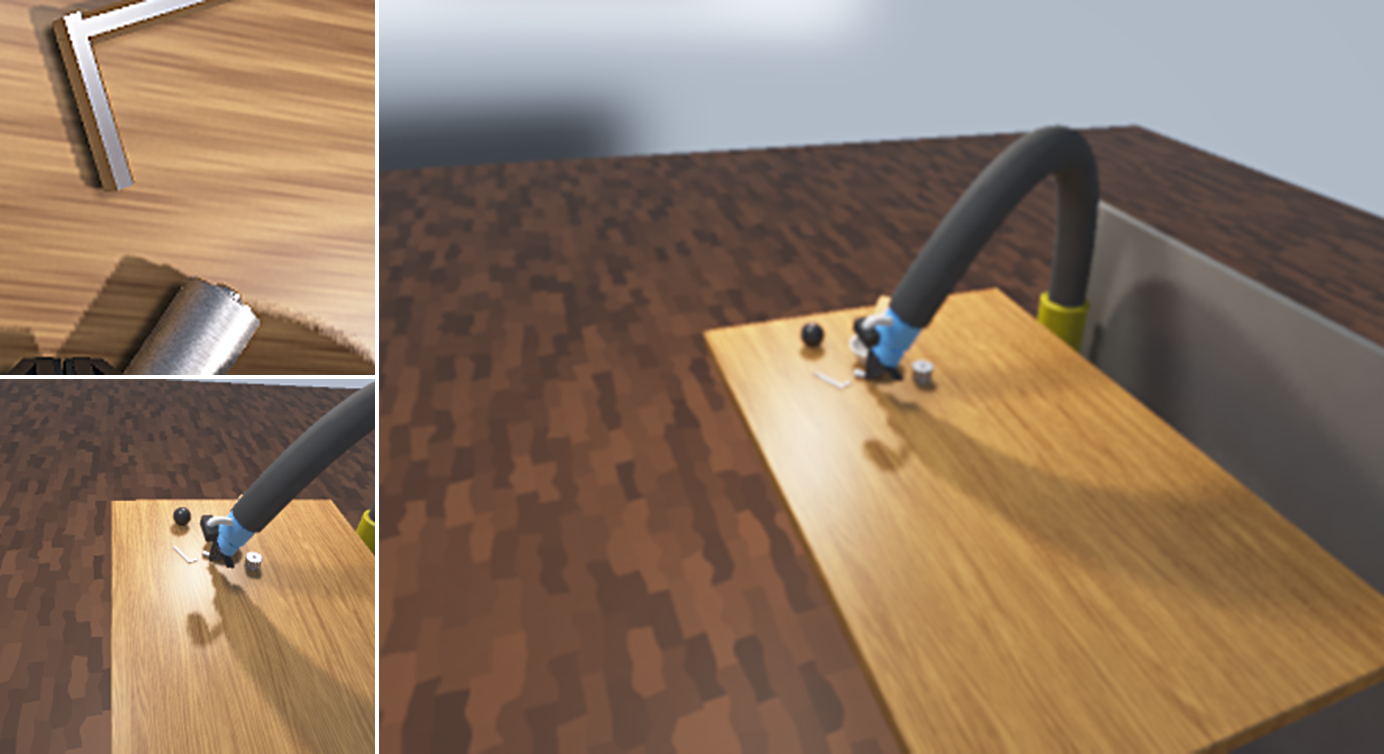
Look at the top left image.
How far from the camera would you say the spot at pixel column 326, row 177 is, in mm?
120 mm.
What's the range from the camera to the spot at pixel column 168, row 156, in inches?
4.3 in.
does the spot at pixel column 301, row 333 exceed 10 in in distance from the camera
No.
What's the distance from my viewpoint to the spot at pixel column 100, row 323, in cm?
10.5 cm.
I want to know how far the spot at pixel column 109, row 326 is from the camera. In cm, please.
10.6 cm.
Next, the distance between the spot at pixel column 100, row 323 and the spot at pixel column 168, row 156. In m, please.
0.024 m.
